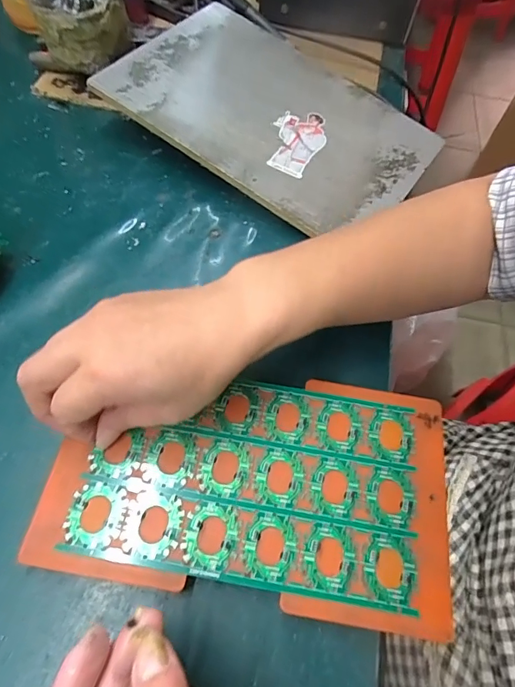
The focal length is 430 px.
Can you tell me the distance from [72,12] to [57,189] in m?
0.182

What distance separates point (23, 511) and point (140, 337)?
0.143 meters

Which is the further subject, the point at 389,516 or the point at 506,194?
the point at 506,194

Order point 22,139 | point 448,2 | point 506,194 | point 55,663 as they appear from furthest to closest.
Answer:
point 448,2, point 22,139, point 506,194, point 55,663

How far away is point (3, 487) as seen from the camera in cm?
27.1

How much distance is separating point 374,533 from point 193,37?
1.636ft

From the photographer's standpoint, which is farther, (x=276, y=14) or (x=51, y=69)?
(x=276, y=14)

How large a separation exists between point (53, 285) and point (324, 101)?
0.323m

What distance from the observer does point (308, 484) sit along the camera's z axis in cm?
26.5

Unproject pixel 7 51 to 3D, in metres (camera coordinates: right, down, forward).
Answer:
(-0.293, -0.342, 0.511)

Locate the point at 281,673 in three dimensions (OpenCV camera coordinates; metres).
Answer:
(0.013, 0.177, 0.231)

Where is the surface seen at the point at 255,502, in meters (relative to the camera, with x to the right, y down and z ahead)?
(-0.001, 0.095, 0.258)

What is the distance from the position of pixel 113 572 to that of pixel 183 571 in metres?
0.038

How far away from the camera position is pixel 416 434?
11.19 inches

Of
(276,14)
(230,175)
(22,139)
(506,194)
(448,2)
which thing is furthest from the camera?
(448,2)

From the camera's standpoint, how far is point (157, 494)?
0.258m

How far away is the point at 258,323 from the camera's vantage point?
0.236 meters

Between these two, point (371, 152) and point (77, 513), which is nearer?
point (77, 513)

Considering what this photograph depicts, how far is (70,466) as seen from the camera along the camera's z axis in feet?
0.874

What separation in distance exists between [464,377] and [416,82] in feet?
3.978

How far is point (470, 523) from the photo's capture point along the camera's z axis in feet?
1.007

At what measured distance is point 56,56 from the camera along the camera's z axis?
451mm

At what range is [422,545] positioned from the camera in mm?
251
